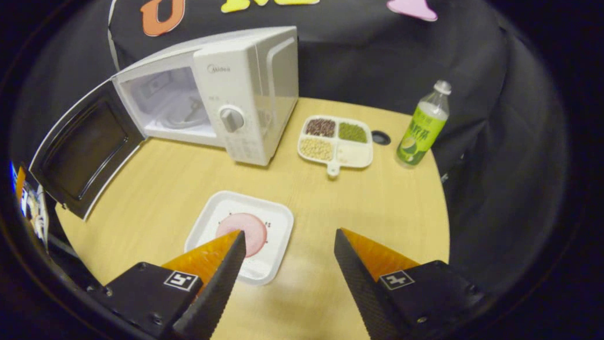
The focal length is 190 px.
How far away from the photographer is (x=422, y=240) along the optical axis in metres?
0.25

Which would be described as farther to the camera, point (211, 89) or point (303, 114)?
point (303, 114)

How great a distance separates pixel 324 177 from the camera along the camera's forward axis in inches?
13.65

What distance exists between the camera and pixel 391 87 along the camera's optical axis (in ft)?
1.74

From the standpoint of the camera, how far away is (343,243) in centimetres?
13.1

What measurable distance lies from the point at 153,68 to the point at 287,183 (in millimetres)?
340

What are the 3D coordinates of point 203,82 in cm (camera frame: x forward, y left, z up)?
(19.2, 12.6, 12.9)

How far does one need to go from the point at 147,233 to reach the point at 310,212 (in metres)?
0.32

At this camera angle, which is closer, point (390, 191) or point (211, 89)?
point (211, 89)

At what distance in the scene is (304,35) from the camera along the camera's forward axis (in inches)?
16.75

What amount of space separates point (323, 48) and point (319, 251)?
1.961ft

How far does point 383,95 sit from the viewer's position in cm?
56.2

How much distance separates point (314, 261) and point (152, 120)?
55.8cm

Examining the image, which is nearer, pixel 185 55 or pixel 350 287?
pixel 350 287

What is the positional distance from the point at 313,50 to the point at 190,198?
1.865ft

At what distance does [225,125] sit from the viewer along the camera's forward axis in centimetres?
25.1

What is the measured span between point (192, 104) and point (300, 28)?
16.39 inches

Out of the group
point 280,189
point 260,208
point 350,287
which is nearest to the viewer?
point 350,287

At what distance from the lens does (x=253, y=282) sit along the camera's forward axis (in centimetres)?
20.9

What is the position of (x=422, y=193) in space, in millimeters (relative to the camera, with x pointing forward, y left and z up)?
(317, -245, -57)

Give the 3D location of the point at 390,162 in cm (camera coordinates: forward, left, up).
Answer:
(37.0, -19.2, 1.5)

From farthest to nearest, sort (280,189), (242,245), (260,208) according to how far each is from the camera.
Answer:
(280,189), (260,208), (242,245)

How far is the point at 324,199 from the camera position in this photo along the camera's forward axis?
1.037ft
